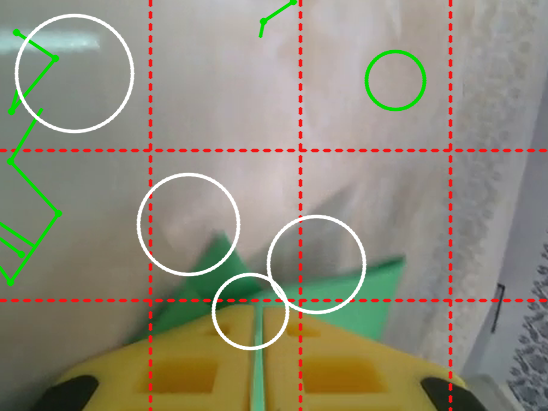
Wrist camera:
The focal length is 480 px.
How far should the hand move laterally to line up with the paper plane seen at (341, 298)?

Right 24 mm

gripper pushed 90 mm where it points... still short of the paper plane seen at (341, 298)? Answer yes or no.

No

